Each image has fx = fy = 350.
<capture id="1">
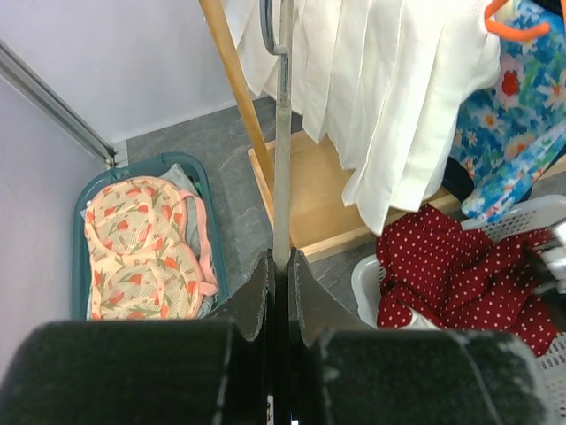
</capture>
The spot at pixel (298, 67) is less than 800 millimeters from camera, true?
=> yes
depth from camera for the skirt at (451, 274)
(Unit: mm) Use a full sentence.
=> The skirt at (451, 274) sits 488 millimeters from the camera.
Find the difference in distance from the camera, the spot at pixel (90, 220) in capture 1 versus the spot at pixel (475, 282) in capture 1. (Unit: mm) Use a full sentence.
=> How much farther the spot at pixel (90, 220) in capture 1 is than the spot at pixel (475, 282) in capture 1 from the camera: 123 millimeters.
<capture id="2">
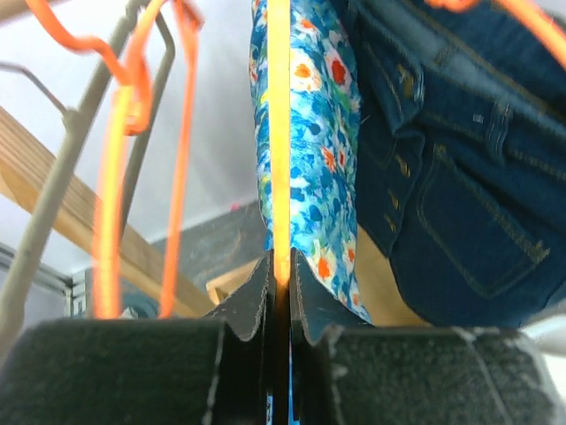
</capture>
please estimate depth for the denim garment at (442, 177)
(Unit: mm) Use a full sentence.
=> From the viewpoint of this photo, the denim garment at (442, 177) is 343 millimeters away.
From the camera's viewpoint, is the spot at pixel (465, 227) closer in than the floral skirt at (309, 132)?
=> no
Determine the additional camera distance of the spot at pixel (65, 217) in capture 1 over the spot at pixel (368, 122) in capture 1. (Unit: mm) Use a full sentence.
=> The additional distance from the camera to the spot at pixel (65, 217) in capture 1, beyond the spot at pixel (368, 122) in capture 1, is 276 millimeters.
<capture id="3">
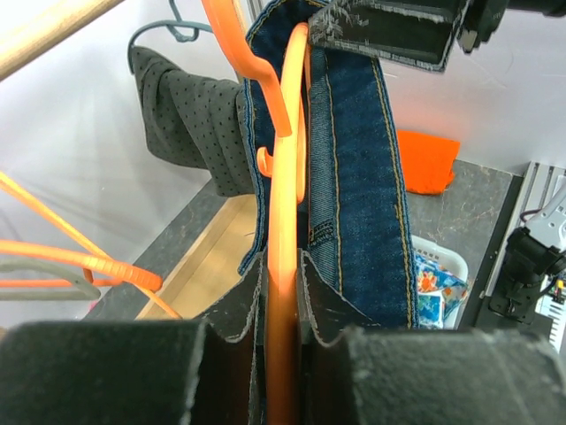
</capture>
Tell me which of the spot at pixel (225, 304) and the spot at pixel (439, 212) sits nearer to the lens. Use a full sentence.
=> Comparing the spot at pixel (225, 304) and the spot at pixel (439, 212), the smaller distance from the camera belongs to the spot at pixel (225, 304).
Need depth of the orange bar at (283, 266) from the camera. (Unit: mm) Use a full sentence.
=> Along the camera's viewing axis, the orange bar at (283, 266) is 120 millimeters out.
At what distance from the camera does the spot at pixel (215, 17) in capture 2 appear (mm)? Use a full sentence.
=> The scene depth at the spot at pixel (215, 17) in capture 2 is 458 millimeters.
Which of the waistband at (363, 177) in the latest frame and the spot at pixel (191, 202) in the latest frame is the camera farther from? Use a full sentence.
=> Given the waistband at (363, 177) in the latest frame and the spot at pixel (191, 202) in the latest frame, the farther one from the lens is the spot at pixel (191, 202) in the latest frame.
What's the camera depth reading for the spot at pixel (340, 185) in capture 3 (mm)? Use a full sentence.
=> Seen from the camera, the spot at pixel (340, 185) in capture 3 lies at a depth of 201 millimeters.
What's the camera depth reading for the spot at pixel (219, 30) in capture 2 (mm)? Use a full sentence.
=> The distance between the lens and the spot at pixel (219, 30) in capture 2 is 473 millimeters.
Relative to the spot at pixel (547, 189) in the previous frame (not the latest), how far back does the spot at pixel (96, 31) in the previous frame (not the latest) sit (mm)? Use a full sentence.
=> Relative to the spot at pixel (547, 189) in the previous frame (not the latest), the spot at pixel (96, 31) in the previous frame (not the latest) is further back by 171 millimeters.
